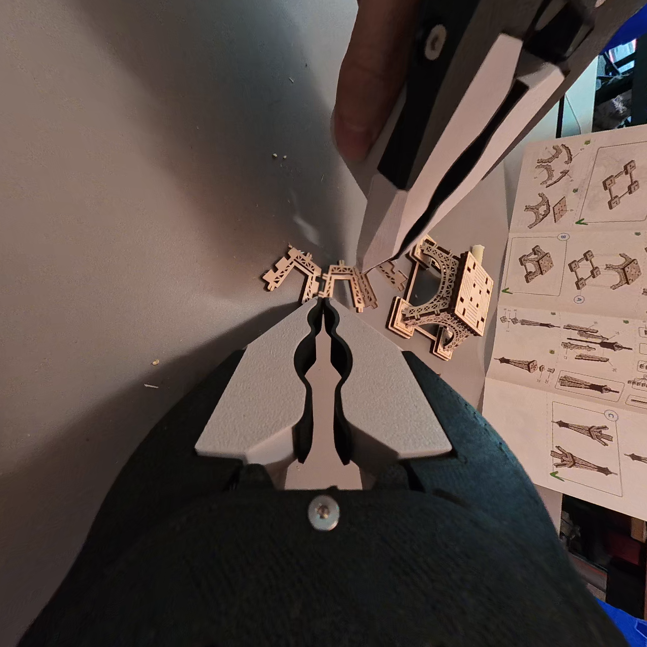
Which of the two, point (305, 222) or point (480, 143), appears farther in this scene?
point (305, 222)

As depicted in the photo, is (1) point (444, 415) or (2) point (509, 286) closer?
(1) point (444, 415)

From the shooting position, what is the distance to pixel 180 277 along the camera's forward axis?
0.393ft

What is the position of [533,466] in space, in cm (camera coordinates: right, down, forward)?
(18.8, 12.8, 24.2)

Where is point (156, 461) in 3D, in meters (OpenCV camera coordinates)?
(-0.038, 0.031, 0.061)

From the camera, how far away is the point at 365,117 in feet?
0.320

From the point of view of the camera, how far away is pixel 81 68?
0.099 metres

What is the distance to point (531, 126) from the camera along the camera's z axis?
0.369 feet

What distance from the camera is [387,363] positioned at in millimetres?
89

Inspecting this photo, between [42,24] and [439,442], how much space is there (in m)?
0.183

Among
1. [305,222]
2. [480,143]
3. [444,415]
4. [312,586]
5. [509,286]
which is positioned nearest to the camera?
[312,586]

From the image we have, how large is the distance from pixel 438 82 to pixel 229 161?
10.0 cm

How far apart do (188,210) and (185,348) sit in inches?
2.42

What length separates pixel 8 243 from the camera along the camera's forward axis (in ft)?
0.295

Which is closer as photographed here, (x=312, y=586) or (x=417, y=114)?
(x=312, y=586)

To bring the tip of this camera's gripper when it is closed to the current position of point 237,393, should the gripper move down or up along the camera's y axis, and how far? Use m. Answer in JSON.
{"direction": "down", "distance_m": 0.035}

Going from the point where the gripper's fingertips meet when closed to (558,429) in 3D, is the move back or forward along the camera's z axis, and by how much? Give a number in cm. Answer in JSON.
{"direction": "forward", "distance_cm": 9.9}

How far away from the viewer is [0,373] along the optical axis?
9.0 cm

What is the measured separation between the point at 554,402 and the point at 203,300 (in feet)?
1.058

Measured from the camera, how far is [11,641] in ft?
0.301

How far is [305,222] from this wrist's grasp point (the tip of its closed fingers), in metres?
0.045

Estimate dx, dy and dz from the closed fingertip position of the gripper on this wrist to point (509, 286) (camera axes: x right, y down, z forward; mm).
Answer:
(203, -25, 143)

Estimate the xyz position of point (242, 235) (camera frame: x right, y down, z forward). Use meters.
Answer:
(-0.040, -0.044, 0.135)

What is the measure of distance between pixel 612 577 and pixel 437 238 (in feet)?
5.873

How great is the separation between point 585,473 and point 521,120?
11.28 inches

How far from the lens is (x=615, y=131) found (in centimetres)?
24.8

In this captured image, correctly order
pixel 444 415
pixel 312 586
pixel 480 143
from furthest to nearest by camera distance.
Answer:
pixel 480 143 → pixel 444 415 → pixel 312 586
